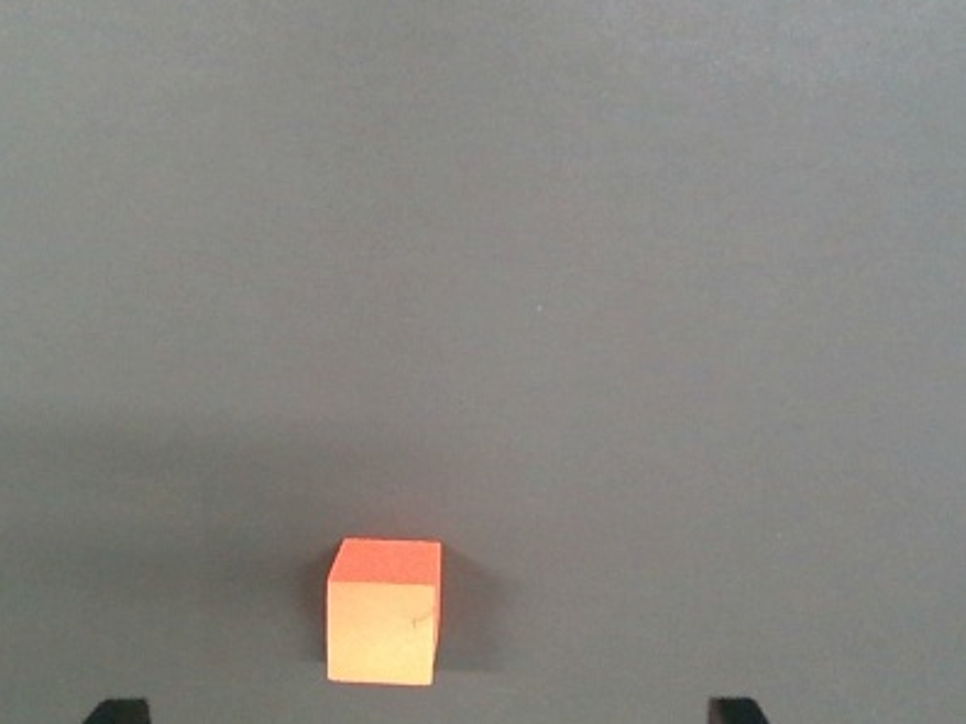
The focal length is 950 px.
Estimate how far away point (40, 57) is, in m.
0.515
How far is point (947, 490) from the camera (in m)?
0.561
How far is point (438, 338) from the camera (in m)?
0.547
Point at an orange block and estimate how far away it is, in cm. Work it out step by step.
Pixel: (382, 588)
Edge pixels: (380, 684), (386, 542)
Apparent size = sqrt((386 - 380)^2 + (684 - 542)^2) = 142 px
Real size ≈ 8.1 cm
Distance from the camera = focal length * real size / apparent size = 950 * 8.1 / 142 = 54.2 cm
